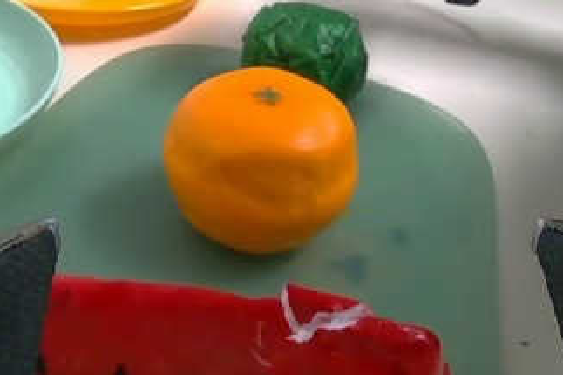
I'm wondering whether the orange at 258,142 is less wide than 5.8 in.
yes

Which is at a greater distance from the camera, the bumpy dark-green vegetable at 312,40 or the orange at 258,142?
the bumpy dark-green vegetable

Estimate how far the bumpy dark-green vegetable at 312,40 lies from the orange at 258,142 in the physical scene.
11.2 cm

